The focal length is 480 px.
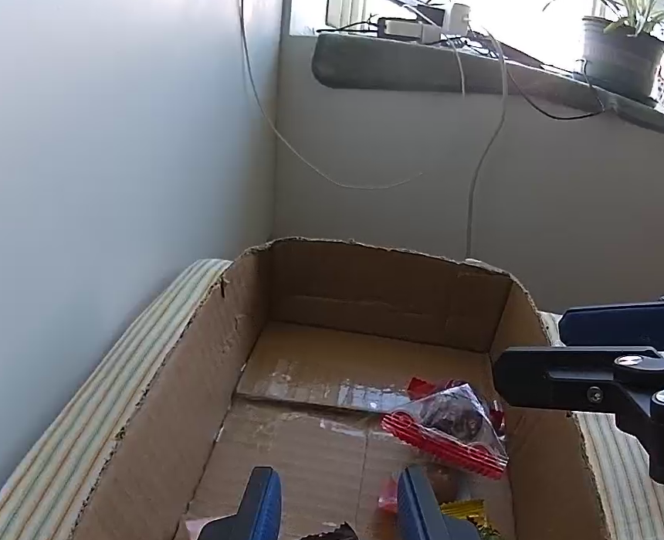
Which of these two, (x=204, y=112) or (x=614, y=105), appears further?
(x=614, y=105)

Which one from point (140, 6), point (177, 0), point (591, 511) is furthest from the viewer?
point (177, 0)

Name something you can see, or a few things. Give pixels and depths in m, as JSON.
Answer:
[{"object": "open cardboard box", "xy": [164, 433], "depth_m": 0.177}, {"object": "red seal", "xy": [452, 426], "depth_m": 0.195}]

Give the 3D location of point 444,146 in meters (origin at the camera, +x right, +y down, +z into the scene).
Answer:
(0.157, -0.180, 0.652)

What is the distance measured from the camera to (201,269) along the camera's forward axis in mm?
398

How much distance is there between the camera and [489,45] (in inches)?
24.19

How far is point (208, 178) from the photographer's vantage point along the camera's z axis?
464mm

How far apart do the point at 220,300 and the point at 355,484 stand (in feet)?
0.390

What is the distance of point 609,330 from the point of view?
16.3 cm

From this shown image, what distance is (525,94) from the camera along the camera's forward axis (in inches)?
23.59

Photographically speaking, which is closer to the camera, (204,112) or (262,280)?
(262,280)

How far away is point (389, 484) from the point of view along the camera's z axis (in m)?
0.208

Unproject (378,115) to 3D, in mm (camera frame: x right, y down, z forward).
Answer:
(64, -221, 651)

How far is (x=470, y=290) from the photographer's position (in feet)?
0.969

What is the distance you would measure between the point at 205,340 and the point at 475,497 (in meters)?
0.154

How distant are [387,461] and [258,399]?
0.262ft

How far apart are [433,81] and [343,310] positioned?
440 millimetres

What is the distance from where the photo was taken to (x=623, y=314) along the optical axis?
0.519ft
